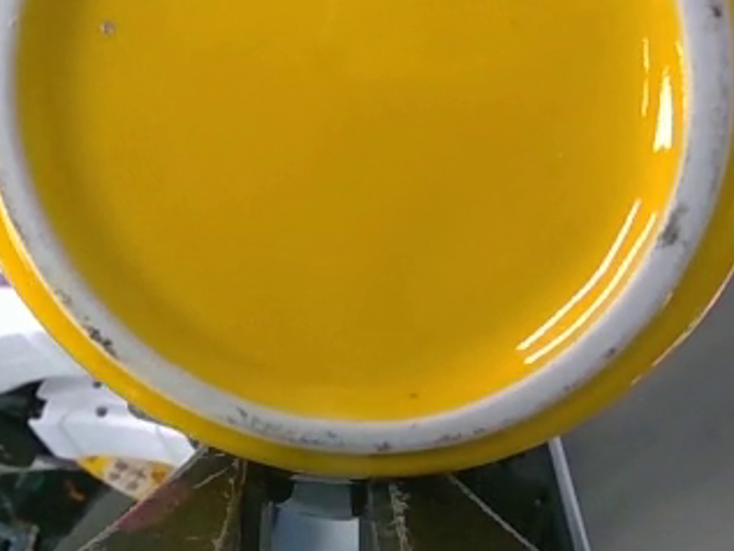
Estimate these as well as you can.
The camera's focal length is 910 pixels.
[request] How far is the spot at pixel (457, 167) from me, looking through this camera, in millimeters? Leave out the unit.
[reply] 87
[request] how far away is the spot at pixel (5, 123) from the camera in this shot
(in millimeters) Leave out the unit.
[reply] 85
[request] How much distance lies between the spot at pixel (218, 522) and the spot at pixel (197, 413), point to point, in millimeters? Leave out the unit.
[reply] 12
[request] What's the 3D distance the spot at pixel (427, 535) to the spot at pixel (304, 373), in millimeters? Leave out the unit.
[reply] 21
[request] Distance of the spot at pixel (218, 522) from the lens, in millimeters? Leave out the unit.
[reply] 88
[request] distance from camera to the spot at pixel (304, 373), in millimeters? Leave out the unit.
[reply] 94
